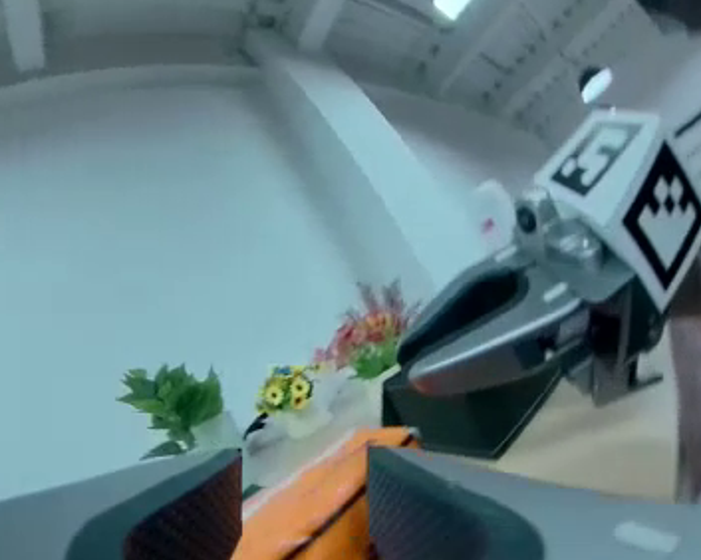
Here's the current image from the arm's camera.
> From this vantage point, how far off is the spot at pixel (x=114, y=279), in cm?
86 centimeters.
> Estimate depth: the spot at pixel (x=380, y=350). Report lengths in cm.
54 centimeters.
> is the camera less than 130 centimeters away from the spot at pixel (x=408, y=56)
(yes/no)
No.
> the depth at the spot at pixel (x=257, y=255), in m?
1.22 meters.
